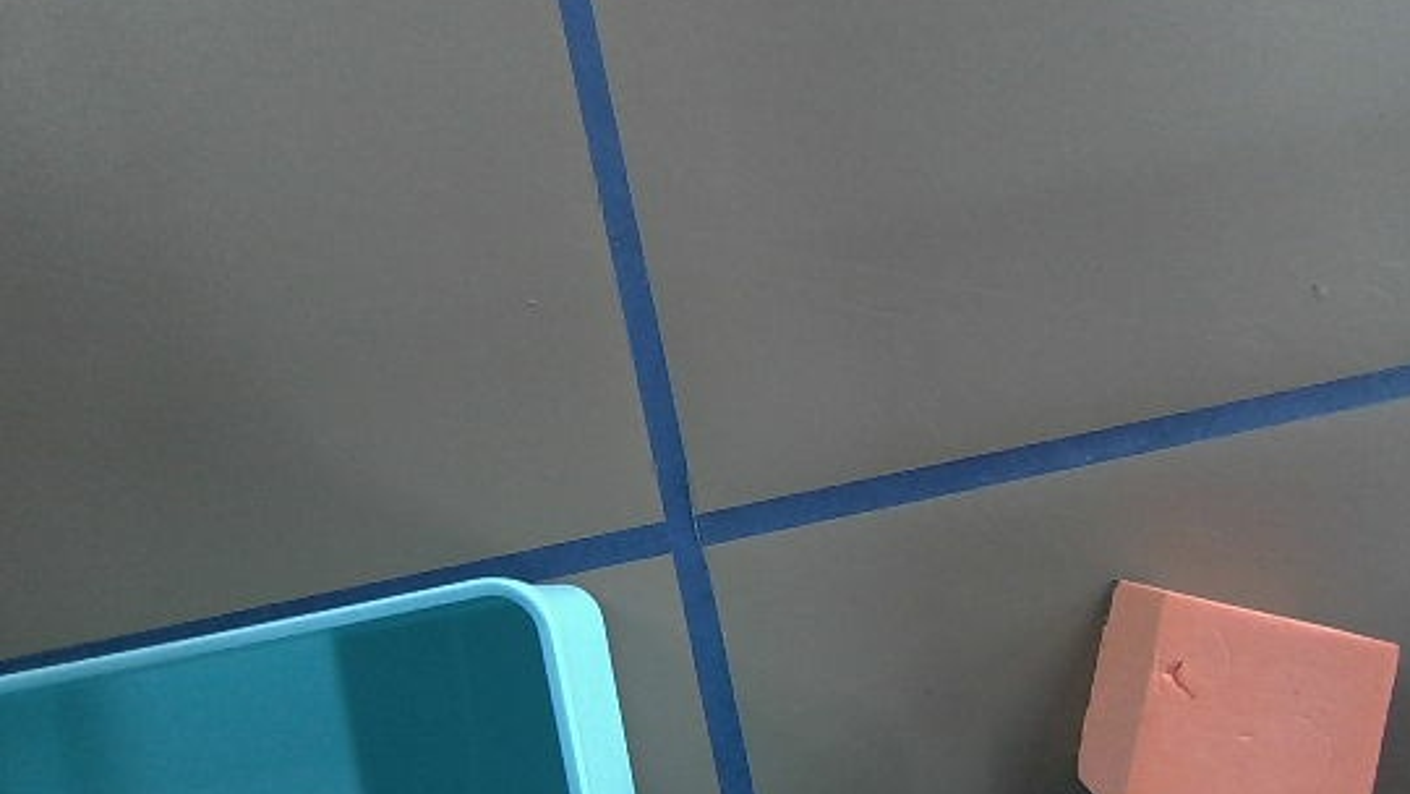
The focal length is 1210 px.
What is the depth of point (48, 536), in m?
0.365
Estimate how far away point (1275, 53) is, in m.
0.378
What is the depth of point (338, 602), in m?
0.367
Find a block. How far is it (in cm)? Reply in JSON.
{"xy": [1233, 722], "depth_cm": 31.0}
